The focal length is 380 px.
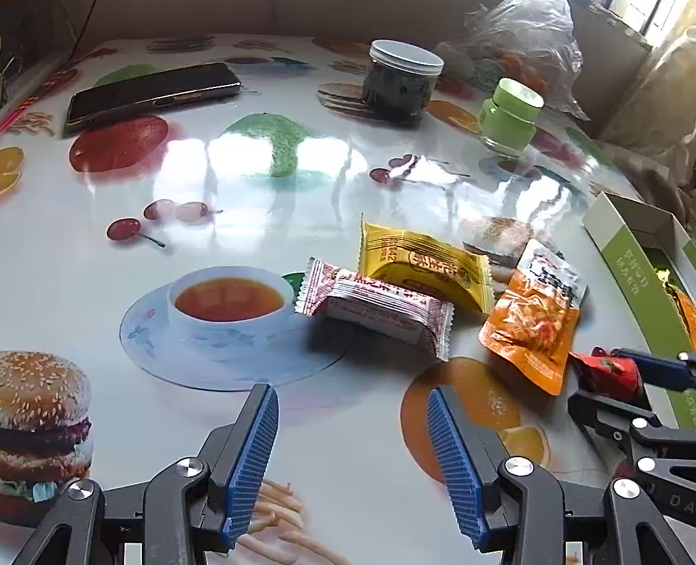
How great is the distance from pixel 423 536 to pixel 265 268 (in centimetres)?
14.6

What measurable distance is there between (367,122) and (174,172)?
17.0 centimetres

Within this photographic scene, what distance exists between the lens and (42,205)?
185 millimetres

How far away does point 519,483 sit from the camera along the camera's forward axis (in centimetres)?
6.7

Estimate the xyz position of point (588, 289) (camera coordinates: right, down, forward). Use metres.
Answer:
(0.174, 0.004, 0.235)

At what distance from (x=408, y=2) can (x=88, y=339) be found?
593 millimetres

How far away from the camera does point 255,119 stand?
0.919ft

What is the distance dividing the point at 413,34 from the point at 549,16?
0.218 metres

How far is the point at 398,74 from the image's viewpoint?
11.83 inches

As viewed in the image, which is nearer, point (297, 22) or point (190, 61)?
point (190, 61)

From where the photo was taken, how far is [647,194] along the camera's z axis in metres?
0.549

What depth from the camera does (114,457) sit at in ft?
0.387

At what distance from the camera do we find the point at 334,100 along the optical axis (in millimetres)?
329

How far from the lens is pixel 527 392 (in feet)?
0.570

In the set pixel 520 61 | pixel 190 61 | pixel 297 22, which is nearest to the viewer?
pixel 190 61

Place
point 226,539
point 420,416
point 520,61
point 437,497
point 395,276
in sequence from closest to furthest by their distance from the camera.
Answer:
point 226,539, point 437,497, point 420,416, point 395,276, point 520,61

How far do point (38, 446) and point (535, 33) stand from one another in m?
0.616

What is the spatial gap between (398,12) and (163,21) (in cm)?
34.9

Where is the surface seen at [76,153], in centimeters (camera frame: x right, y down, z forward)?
(-20.4, -10.0, 22.1)

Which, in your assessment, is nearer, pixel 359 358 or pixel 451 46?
pixel 359 358

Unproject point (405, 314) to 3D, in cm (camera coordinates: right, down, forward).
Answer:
(2.6, 1.4, 16.7)

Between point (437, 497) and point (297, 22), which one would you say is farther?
point (297, 22)

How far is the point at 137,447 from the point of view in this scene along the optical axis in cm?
12.4
